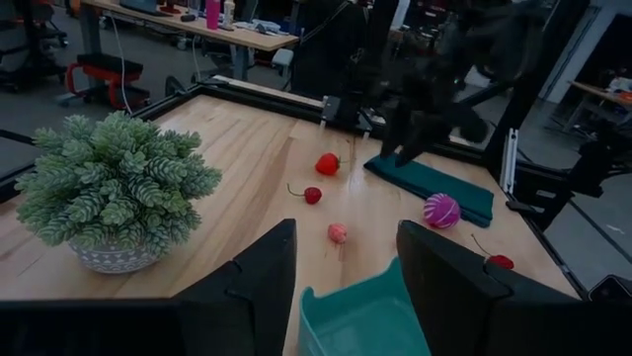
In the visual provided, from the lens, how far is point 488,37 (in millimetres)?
352

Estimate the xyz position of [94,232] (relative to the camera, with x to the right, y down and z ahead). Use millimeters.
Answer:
(-168, 38, 238)

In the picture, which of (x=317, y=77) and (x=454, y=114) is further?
(x=317, y=77)

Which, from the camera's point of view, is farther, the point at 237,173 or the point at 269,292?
the point at 237,173

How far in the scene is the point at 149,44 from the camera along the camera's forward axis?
4048mm

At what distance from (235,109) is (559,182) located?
797 mm

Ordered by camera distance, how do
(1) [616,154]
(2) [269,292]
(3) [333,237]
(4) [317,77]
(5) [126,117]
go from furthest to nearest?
(4) [317,77]
(1) [616,154]
(3) [333,237]
(5) [126,117]
(2) [269,292]

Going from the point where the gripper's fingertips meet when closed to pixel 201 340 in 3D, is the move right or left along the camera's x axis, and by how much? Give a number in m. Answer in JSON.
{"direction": "left", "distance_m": 0.025}

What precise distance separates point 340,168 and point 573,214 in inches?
121.35

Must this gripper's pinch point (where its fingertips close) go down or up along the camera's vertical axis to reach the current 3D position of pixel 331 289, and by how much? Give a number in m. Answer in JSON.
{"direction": "down", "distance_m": 0.098}

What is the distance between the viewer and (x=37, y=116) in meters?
2.44

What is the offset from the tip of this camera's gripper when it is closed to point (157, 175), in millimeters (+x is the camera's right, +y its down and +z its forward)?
(-143, -24, 153)

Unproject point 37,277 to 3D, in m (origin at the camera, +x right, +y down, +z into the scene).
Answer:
(-0.249, 0.085, 0.281)

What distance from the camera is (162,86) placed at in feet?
9.70

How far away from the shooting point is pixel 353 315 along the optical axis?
318mm

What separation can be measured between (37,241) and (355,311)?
1.059 ft

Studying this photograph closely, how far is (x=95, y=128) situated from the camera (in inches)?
10.64

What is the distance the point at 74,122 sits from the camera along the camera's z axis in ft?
0.85

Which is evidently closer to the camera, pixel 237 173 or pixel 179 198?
pixel 179 198

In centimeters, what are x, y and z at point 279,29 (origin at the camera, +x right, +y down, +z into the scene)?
(-31.6, -125.5, 262.5)

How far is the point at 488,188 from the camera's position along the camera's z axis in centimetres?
68.4

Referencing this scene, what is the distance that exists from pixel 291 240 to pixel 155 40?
519.3 centimetres

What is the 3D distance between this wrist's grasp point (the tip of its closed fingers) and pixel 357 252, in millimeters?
313

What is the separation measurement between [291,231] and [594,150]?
905 mm

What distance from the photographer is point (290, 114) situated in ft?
2.58

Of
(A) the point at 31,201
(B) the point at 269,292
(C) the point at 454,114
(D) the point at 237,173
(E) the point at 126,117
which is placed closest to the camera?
(B) the point at 269,292

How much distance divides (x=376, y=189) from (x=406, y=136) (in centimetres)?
15.3
